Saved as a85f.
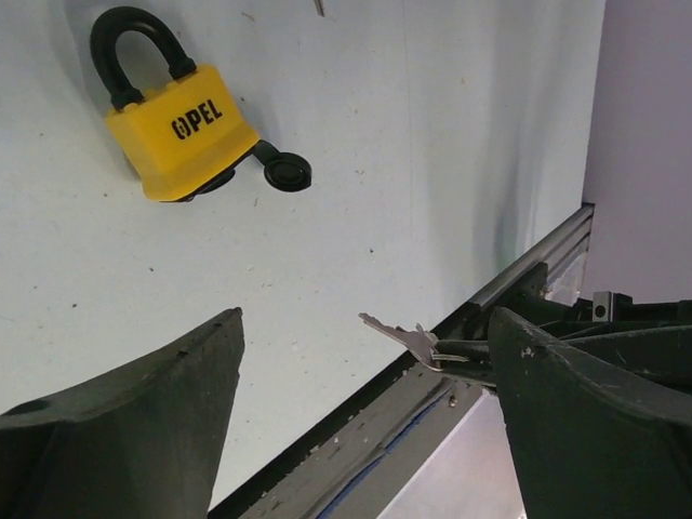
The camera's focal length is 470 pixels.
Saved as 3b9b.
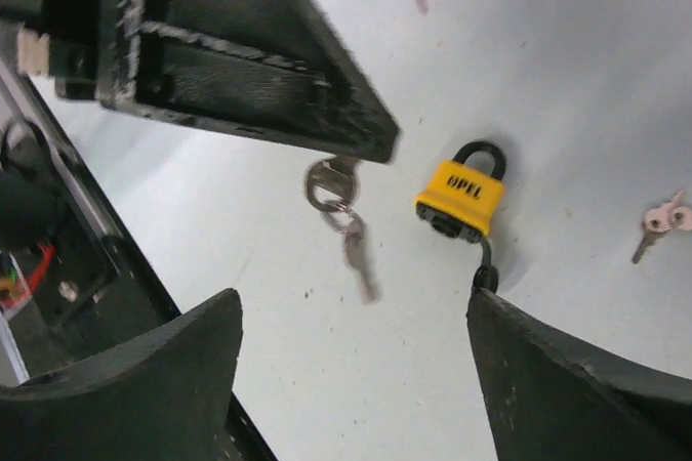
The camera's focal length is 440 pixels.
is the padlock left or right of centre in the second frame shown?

right

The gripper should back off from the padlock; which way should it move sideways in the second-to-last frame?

right

